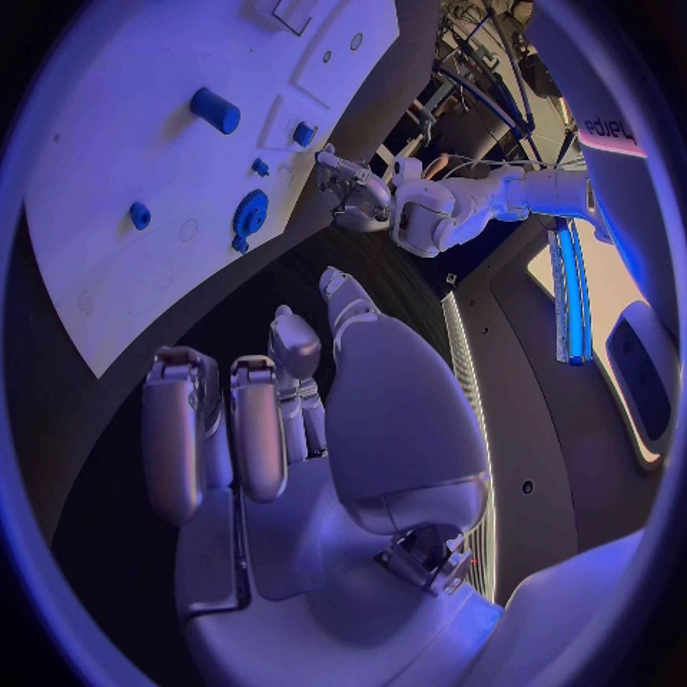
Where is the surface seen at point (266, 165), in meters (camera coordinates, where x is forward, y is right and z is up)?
(0.180, -0.083, 0.167)

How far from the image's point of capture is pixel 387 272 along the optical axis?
1719mm

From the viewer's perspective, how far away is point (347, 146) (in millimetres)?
355

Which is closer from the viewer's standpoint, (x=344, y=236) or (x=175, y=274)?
(x=175, y=274)

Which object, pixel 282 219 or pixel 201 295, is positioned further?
pixel 282 219

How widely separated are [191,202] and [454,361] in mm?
2298

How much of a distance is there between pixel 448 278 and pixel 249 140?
10.767 feet

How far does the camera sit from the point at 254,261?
380 mm

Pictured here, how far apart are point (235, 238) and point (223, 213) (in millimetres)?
52

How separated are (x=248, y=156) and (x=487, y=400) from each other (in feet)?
6.223

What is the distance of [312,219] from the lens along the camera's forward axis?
553 millimetres

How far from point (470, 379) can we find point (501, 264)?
4.859 feet

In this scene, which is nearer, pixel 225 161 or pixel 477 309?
pixel 225 161

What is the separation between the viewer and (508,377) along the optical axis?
125.4 cm

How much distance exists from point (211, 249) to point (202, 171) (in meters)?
0.103

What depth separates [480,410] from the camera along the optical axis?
1.342 metres

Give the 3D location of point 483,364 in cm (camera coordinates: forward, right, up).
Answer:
(156.1, 140.5, -16.3)

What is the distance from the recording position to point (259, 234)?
30.6 cm

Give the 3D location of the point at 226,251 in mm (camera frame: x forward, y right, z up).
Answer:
(246, -164, 109)

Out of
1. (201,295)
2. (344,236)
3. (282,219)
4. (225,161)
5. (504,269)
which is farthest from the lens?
(504,269)

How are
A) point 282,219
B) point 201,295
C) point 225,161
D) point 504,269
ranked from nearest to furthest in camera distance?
point 225,161, point 201,295, point 282,219, point 504,269

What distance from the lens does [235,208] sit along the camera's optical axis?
202 mm

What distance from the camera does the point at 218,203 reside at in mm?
169
